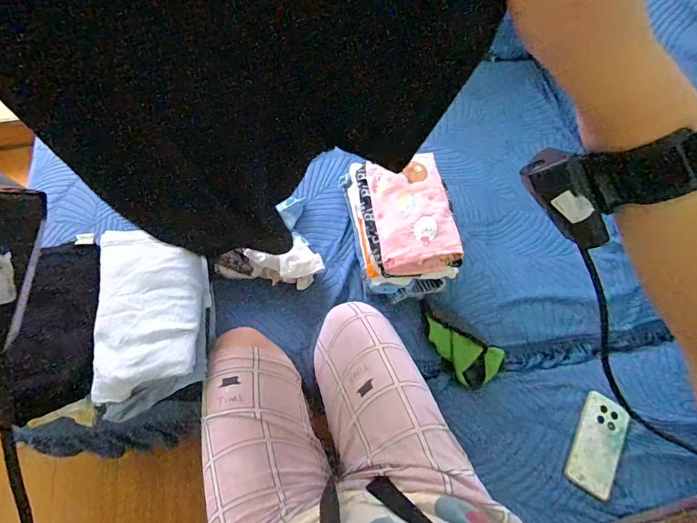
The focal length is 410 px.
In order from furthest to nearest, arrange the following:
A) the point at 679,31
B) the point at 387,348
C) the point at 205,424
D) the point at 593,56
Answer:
the point at 679,31
the point at 387,348
the point at 205,424
the point at 593,56

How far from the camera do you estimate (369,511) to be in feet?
1.71

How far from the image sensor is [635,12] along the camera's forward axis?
0.738 ft

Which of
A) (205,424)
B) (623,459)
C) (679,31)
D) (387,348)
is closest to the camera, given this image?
(205,424)

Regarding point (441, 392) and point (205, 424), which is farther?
point (441, 392)

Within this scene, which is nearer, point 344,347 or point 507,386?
point 344,347

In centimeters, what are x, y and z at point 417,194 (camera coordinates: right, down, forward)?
(11.9, -11.9, 72.9)

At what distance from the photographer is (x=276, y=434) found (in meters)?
0.61

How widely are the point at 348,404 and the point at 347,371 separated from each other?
0.05 m

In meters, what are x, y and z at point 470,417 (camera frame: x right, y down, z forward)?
(0.219, 0.282, 0.780)

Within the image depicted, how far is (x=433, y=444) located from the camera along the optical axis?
59.5 cm

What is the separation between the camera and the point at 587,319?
0.86 m

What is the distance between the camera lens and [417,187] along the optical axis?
2.420 ft

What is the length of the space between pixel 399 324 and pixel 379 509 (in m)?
0.35

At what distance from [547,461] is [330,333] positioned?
0.43m

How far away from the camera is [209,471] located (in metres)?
0.58

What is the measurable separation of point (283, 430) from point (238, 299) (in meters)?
0.29

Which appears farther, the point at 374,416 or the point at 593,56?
the point at 374,416

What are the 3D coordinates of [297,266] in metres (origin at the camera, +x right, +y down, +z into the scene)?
(-0.102, 0.009, 0.789)

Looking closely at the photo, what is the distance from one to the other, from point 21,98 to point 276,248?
43.2 centimetres

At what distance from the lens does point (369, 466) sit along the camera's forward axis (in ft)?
1.96

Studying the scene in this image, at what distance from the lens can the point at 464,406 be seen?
786mm

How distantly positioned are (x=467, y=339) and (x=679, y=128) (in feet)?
2.04
